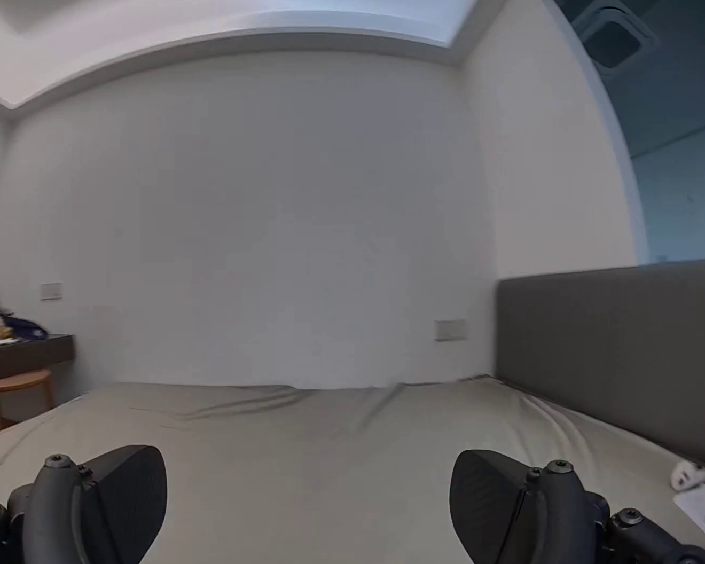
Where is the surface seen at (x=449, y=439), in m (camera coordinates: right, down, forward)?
(0.300, 0.455, 0.797)

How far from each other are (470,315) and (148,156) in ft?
6.163

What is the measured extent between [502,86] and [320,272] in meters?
1.365

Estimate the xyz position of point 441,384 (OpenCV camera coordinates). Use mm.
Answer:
(444, 488, 1390)

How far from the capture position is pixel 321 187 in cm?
141.2

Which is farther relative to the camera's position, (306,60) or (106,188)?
(306,60)

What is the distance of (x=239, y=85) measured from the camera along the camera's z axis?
1383 mm

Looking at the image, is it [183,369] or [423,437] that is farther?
[183,369]

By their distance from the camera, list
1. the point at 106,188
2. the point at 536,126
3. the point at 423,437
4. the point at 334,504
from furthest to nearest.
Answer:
the point at 106,188
the point at 536,126
the point at 423,437
the point at 334,504

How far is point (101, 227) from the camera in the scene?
1.219m

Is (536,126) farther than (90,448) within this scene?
Yes

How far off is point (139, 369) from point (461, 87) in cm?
242.3

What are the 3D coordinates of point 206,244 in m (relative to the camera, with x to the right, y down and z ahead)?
(-0.678, -0.187, 1.310)

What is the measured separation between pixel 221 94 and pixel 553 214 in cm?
171.6

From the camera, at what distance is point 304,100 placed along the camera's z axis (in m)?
1.433

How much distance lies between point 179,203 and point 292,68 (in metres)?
0.987

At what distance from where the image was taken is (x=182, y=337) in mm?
1264

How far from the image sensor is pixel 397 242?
145.0 centimetres

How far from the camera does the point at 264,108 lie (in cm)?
139.7

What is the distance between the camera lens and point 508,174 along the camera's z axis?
1378mm

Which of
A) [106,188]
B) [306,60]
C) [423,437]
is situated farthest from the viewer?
[306,60]

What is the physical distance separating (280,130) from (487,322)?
1.443 metres

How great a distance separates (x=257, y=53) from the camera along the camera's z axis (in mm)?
1412
